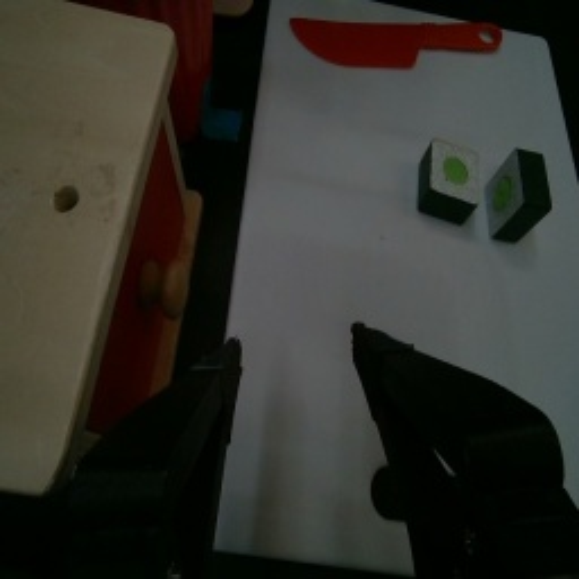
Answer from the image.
which is nearer, pixel 564,270 or pixel 41,195
Answer in a sentence. -> The closer one is pixel 41,195.
Is pixel 376,516 or is pixel 145,277 the farther one from the camera? Tell me briefly. -> pixel 376,516
What distance is the white mat at pixel 315,227 from the camera at? Tell me briefly. Answer "null" if you can't see it. -> 10.2 in from the camera.
